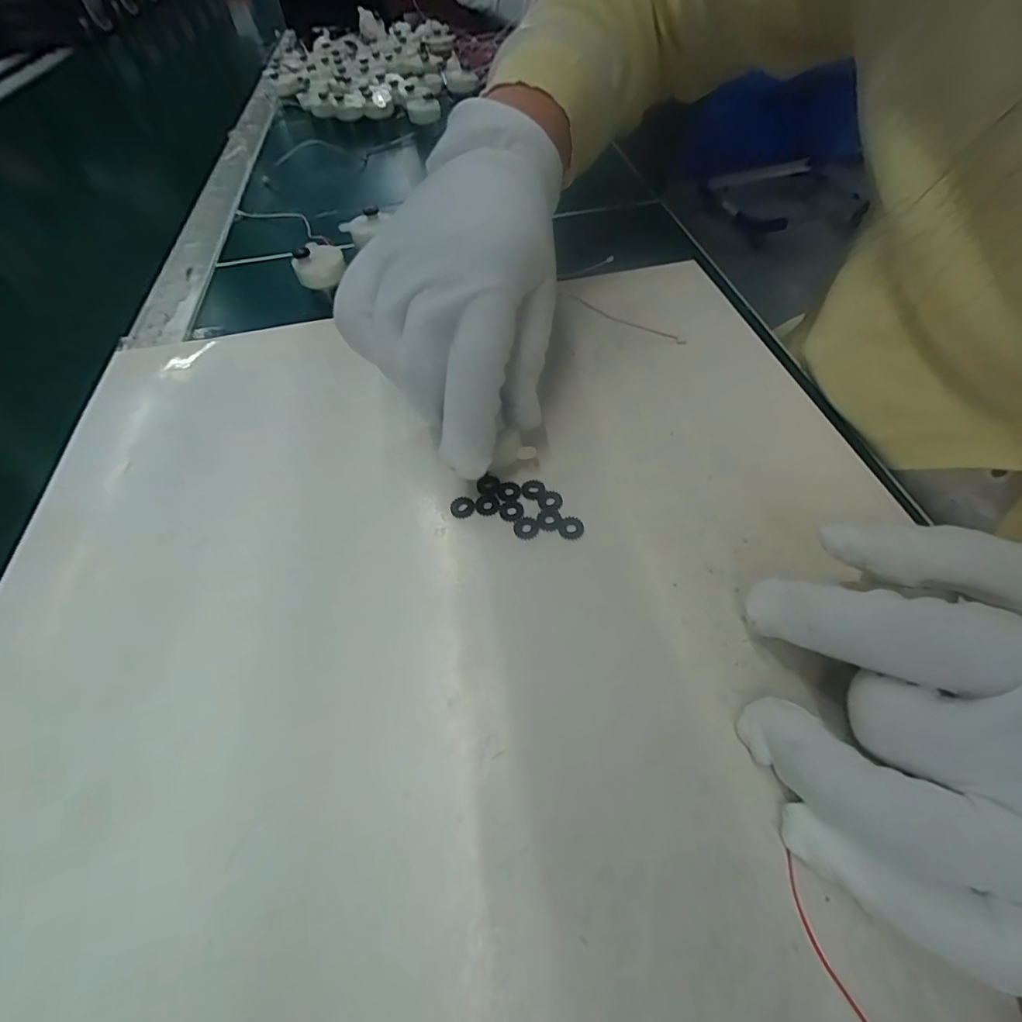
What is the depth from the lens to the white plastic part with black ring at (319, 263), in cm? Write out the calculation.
Opposite edges: (291, 265), (346, 265)
Actual size parallel to the image plane ≈ 3.5 cm
Apparent size = 346 - 291 = 55 px
Focal length ≈ 480 px
Distance from the camera = focal length * actual size / apparent size = 480 * 3.5 / 55 = 30.5 cm
